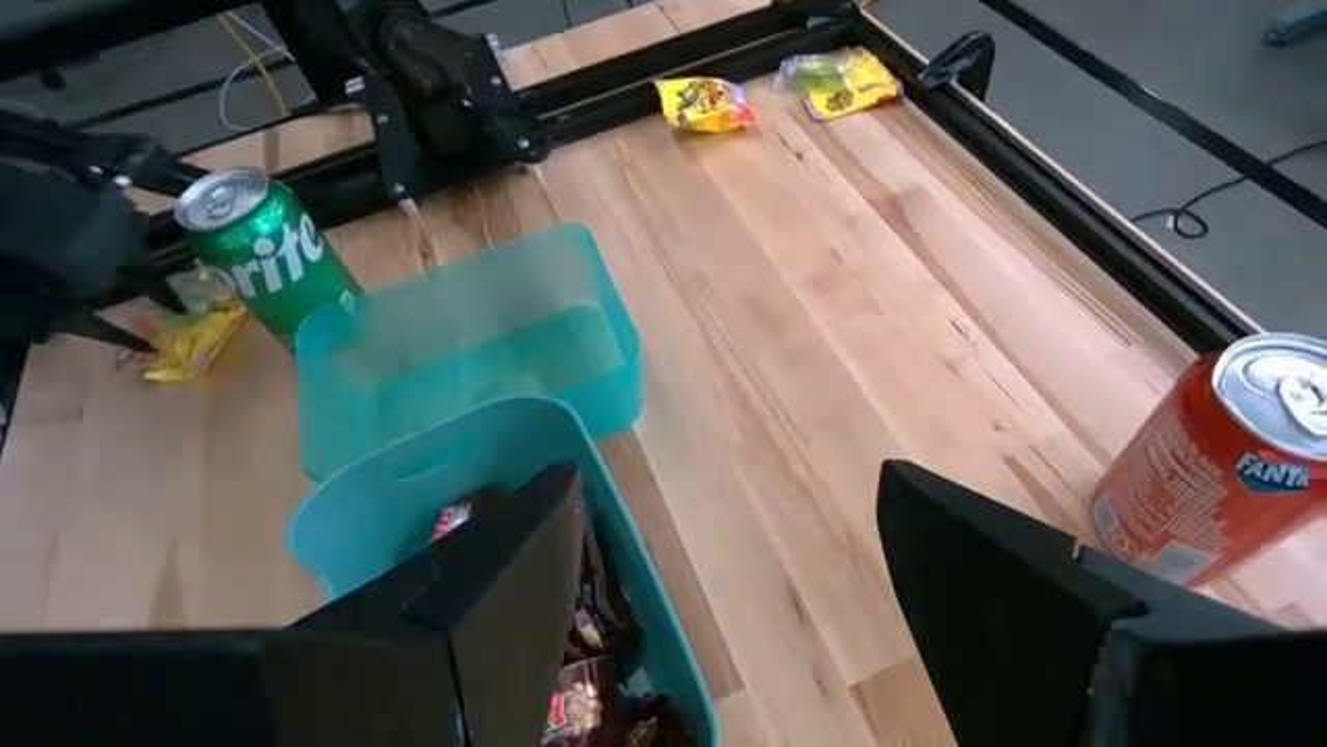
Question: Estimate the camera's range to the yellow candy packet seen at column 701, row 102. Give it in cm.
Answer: Approximately 56.1 cm.

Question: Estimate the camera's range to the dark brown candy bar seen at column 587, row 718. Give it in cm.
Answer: Approximately 27.2 cm.

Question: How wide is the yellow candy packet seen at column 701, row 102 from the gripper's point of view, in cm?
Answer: 7.2 cm or so.

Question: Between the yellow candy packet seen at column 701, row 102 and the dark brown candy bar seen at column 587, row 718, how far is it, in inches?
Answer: I get 18.5 in.

